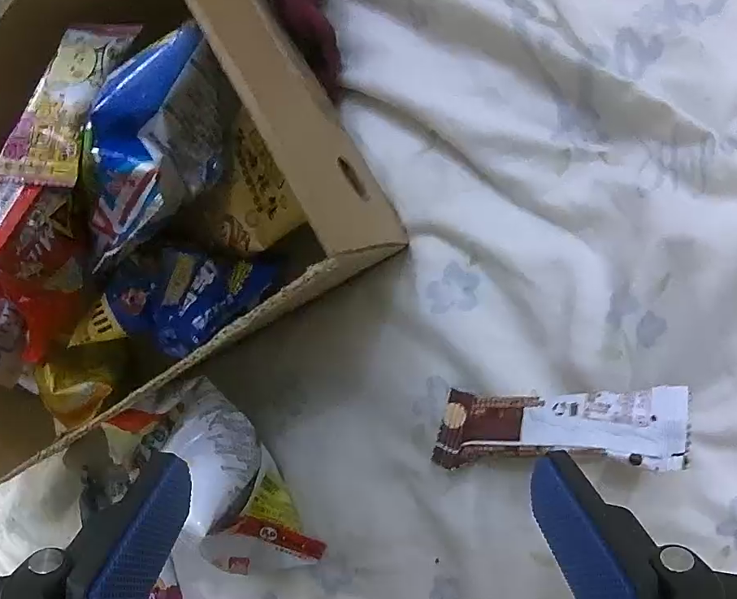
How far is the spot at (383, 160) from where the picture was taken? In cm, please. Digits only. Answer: 22.1
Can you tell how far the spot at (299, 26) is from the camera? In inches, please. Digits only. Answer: 8.3
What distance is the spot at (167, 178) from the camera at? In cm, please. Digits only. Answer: 15.1
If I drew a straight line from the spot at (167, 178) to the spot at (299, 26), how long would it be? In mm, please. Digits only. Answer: 113
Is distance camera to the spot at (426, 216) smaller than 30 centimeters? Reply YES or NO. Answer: YES
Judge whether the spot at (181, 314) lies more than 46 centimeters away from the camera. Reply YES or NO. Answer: NO
